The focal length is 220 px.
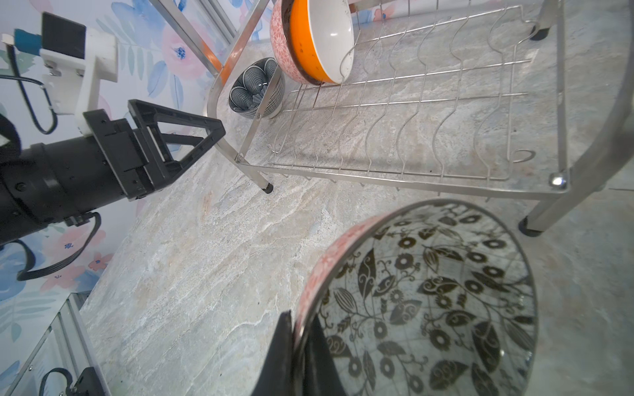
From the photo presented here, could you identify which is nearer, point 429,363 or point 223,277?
point 429,363

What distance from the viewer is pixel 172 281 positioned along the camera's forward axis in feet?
1.248

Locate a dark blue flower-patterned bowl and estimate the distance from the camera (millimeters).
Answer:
[255, 89], 442 millimeters

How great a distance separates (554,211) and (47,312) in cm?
84.5

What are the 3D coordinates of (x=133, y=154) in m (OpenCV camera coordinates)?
(-0.132, -0.033, 0.178)

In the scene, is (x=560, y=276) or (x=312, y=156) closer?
(x=560, y=276)

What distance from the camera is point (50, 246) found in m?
0.463

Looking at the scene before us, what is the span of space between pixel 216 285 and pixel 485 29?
0.507 m

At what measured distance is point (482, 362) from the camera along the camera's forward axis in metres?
0.123

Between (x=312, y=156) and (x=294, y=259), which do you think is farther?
(x=312, y=156)

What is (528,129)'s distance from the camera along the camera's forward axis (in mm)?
232

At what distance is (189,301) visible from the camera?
34.6cm

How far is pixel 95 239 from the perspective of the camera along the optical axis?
522 mm

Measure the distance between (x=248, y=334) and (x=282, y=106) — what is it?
1.186ft

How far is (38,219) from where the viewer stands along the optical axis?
167 millimetres

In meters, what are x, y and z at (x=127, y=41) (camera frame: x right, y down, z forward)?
(-0.371, -0.318, 0.481)

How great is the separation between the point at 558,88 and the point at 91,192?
460 mm

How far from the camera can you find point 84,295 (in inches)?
20.65

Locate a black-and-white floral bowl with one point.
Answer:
(428, 301)
